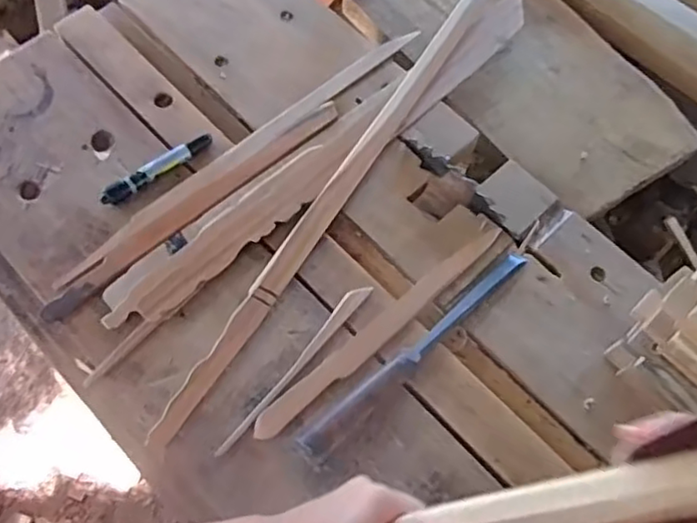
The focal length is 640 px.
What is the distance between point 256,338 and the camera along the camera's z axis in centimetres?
63.0

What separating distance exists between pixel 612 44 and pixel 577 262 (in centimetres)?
37.6

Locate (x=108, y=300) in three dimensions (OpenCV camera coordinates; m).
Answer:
(-0.238, 0.039, 0.632)

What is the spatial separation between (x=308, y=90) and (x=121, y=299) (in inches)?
12.85

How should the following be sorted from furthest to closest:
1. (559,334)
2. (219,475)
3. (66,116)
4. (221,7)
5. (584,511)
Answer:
(221,7)
(66,116)
(559,334)
(219,475)
(584,511)

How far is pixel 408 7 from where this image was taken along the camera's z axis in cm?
85.6

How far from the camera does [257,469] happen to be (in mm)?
587

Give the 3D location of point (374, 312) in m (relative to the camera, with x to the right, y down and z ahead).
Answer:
(0.027, 0.052, 0.649)

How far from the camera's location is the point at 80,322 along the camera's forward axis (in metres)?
0.634

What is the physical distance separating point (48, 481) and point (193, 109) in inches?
37.92

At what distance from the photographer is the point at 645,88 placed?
81.7 cm

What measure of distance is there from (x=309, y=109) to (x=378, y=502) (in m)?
0.472

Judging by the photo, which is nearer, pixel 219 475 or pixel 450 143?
pixel 219 475

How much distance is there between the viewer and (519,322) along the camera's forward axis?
0.647 metres

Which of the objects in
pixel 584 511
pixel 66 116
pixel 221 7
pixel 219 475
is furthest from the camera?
pixel 221 7

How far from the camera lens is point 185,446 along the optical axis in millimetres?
589

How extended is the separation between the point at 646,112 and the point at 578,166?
4.87 inches

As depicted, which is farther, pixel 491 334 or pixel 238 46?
pixel 238 46

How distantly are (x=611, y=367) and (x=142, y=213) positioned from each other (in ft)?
1.654

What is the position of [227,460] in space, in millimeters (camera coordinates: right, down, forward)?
(-111, 182, 584)

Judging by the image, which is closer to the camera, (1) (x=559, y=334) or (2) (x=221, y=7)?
(1) (x=559, y=334)

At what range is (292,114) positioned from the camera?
0.742 m

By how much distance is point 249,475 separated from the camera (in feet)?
1.917
